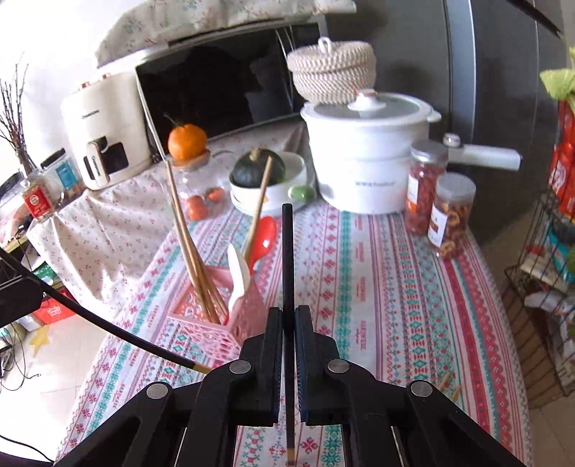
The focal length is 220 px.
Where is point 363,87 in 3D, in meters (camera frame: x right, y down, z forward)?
(0.137, -0.285, 0.414)

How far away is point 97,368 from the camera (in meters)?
0.30

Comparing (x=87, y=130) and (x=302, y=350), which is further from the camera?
(x=87, y=130)

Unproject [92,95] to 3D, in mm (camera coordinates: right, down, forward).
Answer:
(-499, -371, 454)

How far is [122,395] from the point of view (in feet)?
0.89

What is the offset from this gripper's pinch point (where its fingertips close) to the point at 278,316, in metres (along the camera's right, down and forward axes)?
(-0.006, -0.004, -0.018)

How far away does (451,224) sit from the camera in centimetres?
32.1

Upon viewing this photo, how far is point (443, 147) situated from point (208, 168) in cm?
44.5

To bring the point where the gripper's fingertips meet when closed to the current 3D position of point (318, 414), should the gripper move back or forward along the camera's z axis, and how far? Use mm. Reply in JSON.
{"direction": "back", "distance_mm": 63}

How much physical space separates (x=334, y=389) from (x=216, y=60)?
2.142 feet

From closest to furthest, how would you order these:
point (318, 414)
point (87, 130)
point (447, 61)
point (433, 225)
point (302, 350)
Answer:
point (318, 414) < point (302, 350) < point (433, 225) < point (447, 61) < point (87, 130)

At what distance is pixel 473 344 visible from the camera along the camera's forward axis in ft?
0.82

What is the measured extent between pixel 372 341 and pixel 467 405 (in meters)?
0.15

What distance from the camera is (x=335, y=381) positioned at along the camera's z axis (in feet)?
0.25

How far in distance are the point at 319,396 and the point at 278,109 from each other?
681 mm

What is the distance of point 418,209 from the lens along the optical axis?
0.38m

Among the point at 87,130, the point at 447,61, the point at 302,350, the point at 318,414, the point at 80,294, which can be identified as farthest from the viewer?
the point at 80,294

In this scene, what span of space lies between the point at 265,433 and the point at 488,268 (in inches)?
15.47

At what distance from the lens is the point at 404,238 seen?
0.42 m

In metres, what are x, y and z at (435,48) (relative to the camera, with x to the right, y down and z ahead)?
(0.339, -0.445, 0.416)

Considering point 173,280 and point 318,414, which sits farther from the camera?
point 173,280

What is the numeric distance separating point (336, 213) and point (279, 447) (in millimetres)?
403

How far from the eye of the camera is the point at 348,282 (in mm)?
373

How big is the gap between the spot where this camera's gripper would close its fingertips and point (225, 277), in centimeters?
18.1

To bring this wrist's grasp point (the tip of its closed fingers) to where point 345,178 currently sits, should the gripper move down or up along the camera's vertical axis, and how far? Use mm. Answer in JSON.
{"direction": "up", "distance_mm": 142}

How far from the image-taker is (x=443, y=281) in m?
0.34
